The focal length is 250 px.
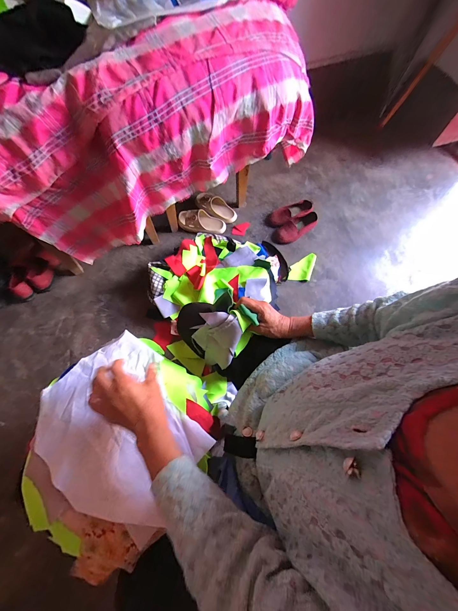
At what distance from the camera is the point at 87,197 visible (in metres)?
0.778

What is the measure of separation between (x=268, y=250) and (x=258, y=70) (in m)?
0.568

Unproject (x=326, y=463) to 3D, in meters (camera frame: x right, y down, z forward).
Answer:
(0.092, 0.149, 0.234)

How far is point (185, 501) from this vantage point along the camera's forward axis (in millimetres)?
299

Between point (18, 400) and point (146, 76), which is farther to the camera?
point (18, 400)

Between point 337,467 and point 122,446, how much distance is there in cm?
35.0

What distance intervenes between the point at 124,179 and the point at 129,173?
24 mm

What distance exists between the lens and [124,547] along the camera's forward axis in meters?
0.380

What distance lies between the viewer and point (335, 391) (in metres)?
0.272

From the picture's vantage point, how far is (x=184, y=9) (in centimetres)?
60.0

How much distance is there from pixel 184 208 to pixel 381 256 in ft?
3.045

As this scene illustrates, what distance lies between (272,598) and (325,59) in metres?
1.893

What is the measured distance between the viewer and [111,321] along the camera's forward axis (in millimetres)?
977

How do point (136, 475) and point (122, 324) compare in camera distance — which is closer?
point (136, 475)

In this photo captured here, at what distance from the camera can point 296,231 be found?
112.4cm

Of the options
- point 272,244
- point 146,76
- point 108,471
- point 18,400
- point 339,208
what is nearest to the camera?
point 108,471

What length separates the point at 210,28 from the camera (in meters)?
0.619

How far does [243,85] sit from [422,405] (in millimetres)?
798

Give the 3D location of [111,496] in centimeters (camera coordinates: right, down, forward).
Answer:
(-18.2, 29.6, 38.5)

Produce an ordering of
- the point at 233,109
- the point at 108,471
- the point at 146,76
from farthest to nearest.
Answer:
the point at 233,109, the point at 146,76, the point at 108,471

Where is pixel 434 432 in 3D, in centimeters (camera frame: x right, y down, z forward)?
(14.8, 9.1, 17.9)

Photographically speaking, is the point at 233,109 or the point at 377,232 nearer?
the point at 233,109

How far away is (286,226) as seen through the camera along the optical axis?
1.119m
